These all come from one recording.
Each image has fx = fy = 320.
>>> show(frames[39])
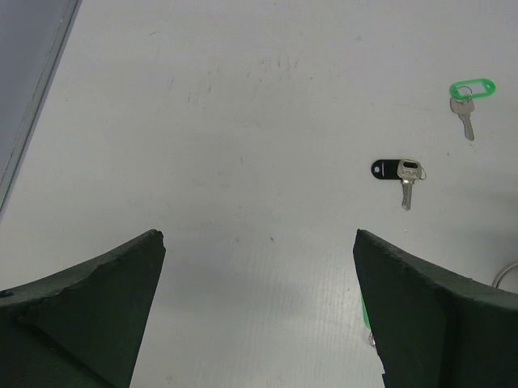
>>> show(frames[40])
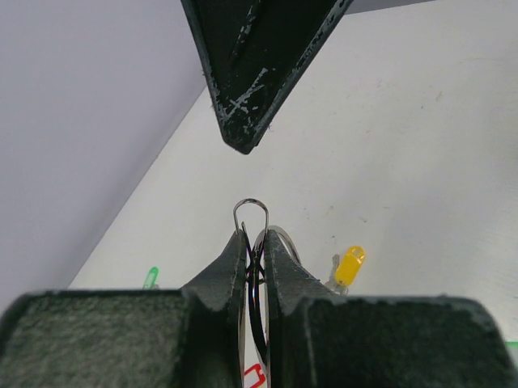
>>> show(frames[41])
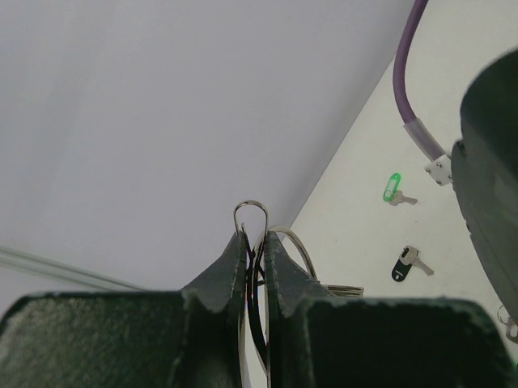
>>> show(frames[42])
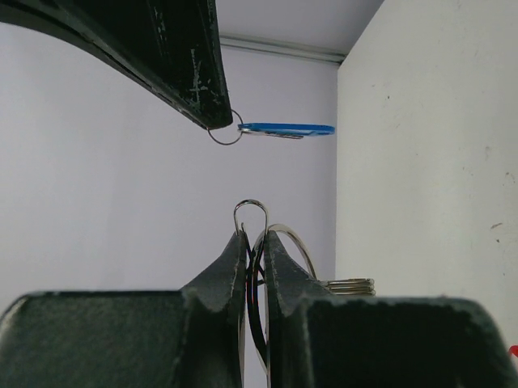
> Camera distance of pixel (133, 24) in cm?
12.9 cm
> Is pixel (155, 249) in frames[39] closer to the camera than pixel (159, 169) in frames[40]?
yes
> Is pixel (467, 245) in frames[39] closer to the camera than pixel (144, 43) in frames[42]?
no
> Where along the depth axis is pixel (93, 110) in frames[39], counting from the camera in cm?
36.5 cm
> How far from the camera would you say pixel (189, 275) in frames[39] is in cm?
32.0 cm
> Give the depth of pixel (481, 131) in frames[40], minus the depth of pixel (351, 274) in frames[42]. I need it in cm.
-33.2 cm
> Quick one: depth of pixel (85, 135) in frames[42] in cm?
78.9 cm
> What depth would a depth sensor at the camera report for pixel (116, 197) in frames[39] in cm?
34.1 cm
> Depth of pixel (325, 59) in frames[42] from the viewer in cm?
91.3 cm
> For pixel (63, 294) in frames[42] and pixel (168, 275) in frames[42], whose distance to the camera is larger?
pixel (168, 275) in frames[42]
